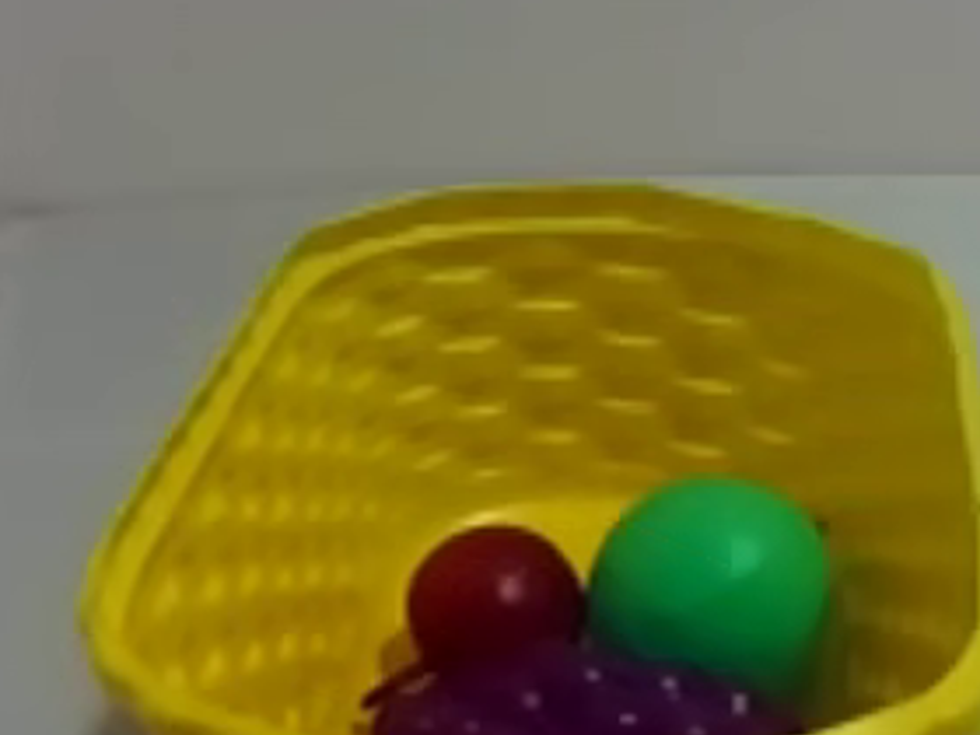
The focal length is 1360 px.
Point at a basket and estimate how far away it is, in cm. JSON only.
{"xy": [523, 348], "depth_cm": 39.5}
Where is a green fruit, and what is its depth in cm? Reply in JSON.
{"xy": [712, 565], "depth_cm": 32.8}
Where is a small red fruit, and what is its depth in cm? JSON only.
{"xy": [498, 593], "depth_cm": 33.3}
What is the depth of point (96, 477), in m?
0.457
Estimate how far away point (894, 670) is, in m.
0.314
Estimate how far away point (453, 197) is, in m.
0.385
